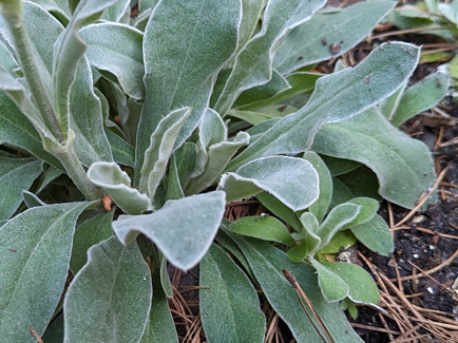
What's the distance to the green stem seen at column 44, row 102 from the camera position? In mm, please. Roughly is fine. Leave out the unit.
344

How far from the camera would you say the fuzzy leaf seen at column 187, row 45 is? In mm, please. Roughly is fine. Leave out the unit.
402

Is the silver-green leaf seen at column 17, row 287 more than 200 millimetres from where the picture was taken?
Yes

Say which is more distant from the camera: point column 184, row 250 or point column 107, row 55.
point column 107, row 55

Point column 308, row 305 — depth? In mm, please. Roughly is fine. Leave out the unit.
391

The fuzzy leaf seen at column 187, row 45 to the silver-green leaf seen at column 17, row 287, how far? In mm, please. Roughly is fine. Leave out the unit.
144

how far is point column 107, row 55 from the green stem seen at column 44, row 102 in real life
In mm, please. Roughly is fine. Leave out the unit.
69

